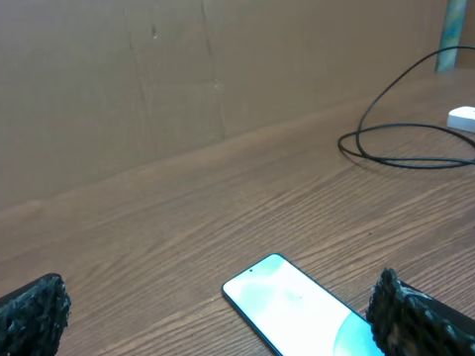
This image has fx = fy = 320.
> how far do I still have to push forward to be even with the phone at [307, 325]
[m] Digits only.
0.11
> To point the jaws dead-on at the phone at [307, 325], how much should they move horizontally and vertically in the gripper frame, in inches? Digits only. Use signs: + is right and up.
3, -6
